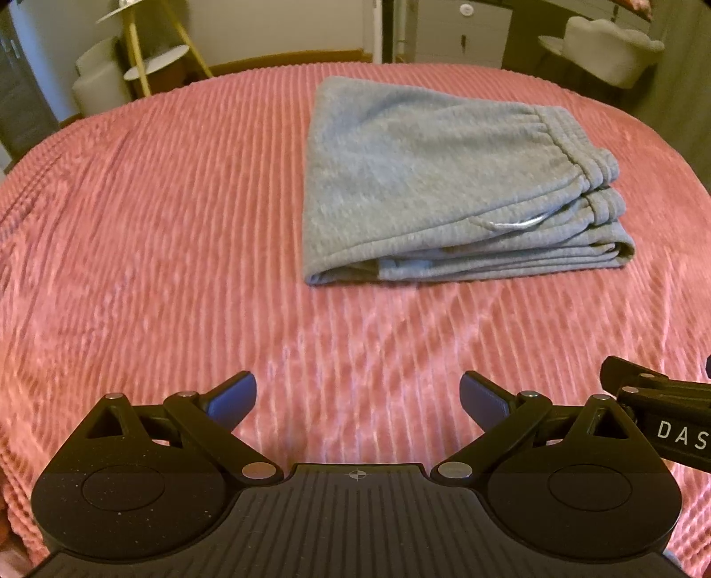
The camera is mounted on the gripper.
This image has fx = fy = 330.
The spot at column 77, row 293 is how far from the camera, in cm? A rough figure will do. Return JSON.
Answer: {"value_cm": 28}
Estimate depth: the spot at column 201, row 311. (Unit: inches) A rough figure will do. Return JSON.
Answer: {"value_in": 11}
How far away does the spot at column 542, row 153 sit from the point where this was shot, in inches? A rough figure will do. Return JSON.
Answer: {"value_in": 10}
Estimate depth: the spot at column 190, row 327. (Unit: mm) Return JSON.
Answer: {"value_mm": 268}
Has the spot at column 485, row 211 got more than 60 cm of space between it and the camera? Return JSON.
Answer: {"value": false}
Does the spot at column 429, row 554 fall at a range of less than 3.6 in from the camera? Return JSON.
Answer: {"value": true}
